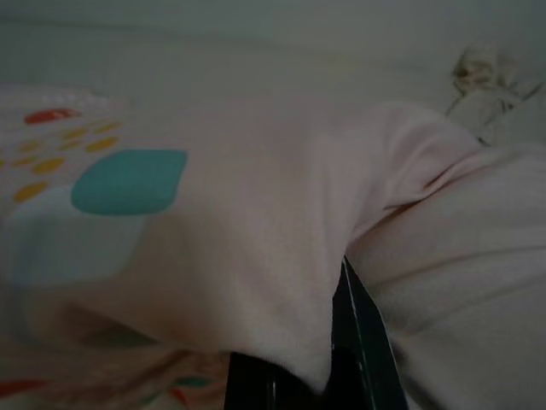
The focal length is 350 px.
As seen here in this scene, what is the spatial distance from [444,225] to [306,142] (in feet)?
0.167

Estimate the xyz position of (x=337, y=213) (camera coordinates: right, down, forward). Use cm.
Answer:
(1.3, 0.2, 7.1)

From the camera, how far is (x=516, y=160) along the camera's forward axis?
119 mm

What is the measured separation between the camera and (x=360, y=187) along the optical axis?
83 mm

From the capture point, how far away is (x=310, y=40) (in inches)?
34.90

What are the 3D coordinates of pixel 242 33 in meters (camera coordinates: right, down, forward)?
(-0.084, -0.432, 0.878)

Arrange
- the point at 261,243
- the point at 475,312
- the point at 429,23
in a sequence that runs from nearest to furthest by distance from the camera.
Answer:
the point at 261,243, the point at 475,312, the point at 429,23

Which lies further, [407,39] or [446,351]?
[407,39]

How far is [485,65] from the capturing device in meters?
0.950

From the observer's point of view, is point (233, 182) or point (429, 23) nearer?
point (233, 182)

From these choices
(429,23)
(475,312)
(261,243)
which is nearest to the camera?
(261,243)

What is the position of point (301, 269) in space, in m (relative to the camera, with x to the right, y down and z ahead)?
(0.005, 0.012, 0.063)

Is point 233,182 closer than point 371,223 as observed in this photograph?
Yes

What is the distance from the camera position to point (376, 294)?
0.096 metres

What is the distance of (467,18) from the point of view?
92.7 centimetres

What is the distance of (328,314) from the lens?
6.5 centimetres

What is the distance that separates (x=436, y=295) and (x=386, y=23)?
98.2 centimetres

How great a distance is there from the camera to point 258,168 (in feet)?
0.241

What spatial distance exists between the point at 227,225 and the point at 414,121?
7.9 centimetres

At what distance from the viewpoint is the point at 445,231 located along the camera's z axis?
3.91 inches

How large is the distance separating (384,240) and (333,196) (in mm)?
38

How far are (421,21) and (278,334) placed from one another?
41.64 inches

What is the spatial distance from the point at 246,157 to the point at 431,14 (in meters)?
1.050
